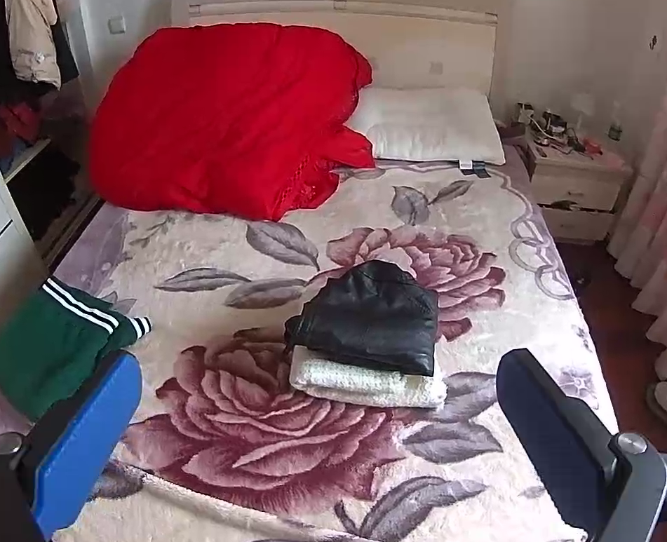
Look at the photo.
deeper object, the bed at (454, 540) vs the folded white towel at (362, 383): folded white towel
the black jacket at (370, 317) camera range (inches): 28.4
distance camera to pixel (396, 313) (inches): 28.8
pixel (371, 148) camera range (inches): 49.9
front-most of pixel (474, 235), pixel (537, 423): pixel (537, 423)
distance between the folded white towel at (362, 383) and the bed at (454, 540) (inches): 11.9
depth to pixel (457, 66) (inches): 57.8
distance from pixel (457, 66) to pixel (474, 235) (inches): 32.4
